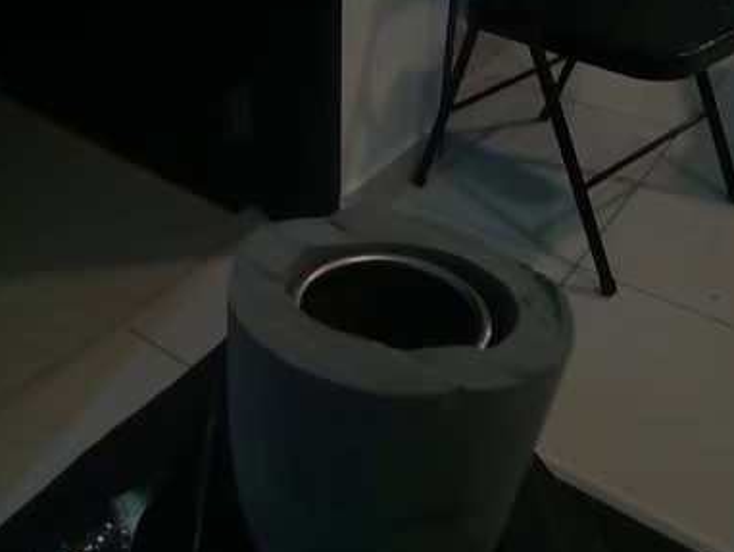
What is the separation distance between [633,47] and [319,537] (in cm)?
111.9

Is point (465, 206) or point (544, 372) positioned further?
point (465, 206)

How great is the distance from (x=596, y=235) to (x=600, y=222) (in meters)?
0.200

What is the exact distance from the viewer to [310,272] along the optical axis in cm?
7.0

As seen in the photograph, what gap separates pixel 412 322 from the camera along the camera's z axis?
0.252 feet

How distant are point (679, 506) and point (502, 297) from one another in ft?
3.302

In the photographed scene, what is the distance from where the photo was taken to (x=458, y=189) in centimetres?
148.2

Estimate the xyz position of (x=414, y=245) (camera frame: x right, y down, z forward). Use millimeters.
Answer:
(4, -3, 75)

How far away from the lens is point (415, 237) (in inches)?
3.02

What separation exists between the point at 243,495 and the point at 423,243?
0.028 m

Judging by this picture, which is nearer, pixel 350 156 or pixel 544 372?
pixel 544 372

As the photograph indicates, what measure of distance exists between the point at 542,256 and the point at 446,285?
4.223ft

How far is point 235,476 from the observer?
70 millimetres

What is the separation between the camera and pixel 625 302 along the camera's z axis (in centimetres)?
124.9

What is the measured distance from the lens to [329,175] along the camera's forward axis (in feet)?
4.109

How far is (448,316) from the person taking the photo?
0.245ft

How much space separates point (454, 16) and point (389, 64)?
7.74 inches

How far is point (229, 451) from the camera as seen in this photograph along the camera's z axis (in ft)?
0.233

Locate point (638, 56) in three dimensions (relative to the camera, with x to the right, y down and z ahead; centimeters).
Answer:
(35.8, -29.3, 107.2)

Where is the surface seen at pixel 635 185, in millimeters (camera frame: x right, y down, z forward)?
(487, -169, 1499)
